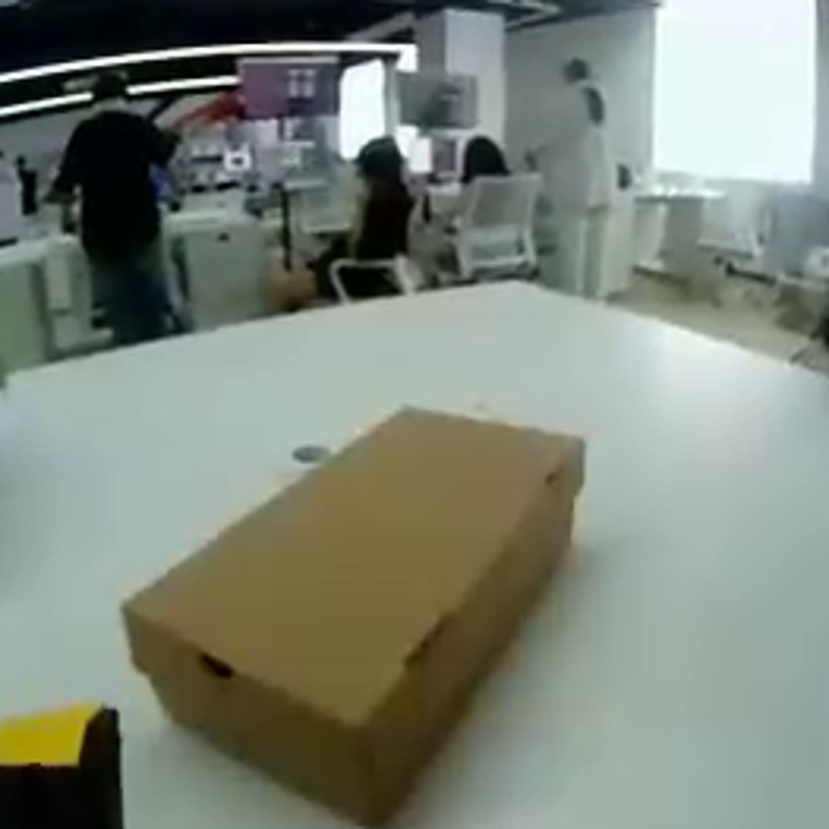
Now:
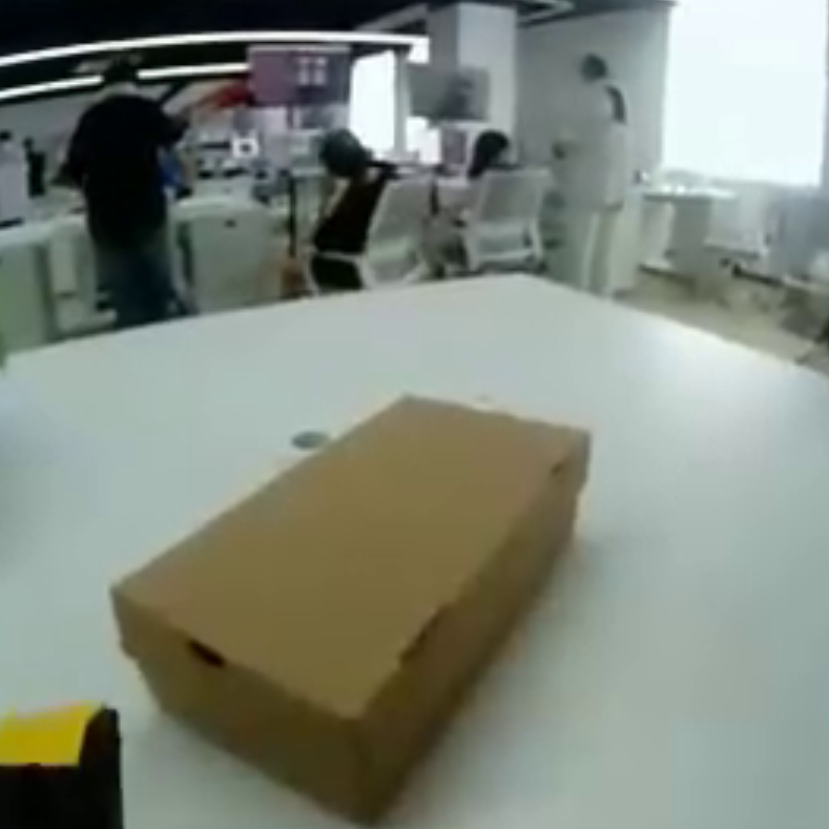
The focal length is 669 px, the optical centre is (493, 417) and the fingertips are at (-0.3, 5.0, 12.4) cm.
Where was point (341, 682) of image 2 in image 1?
[346, 689]
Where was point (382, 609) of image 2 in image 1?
[386, 617]
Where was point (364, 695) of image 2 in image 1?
[369, 702]
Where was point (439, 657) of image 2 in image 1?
[443, 664]
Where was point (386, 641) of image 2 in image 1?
[391, 647]
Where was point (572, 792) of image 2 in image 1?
[573, 794]
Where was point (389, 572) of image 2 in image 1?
[392, 580]
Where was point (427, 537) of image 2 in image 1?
[427, 547]
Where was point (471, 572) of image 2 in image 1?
[472, 579]
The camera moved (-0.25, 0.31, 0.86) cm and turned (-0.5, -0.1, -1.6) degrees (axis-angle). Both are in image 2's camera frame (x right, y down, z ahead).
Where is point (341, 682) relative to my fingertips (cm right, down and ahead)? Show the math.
Match in image 1: (346, 689)
Lens distortion: too large to triangulate
Depth ≈ 25.1 cm
Right of the camera ≈ -6.2 cm
Down from the camera ≈ 10.7 cm
Offset = (right, down, depth) - fingertips = (-6.2, 10.7, 25.1) - (-0.3, 5.0, 12.4) = (-5.9, 5.7, 12.7) cm
Between the fingers? no
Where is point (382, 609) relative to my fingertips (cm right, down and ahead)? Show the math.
Match in image 1: (386, 617)
Lens distortion: small
Without the rotation = (386, 617) rotated by (0.5, 0.1, 1.6) degrees = (382, 608)
Parallax in y = 608 - 609 = -1 px, too small to triangulate
Depth ≈ 29.4 cm
Right of the camera ≈ -5.1 cm
Down from the camera ≈ 8.8 cm
Offset = (right, down, depth) - fingertips = (-5.1, 8.8, 29.4) - (-0.3, 5.0, 12.4) = (-4.8, 3.8, 17.0) cm
Between the fingers? no
